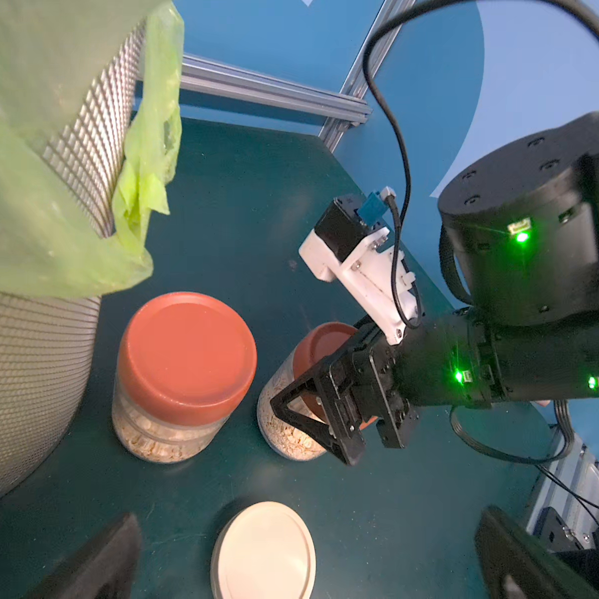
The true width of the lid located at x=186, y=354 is 75 mm.
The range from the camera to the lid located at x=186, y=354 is 197 mm.
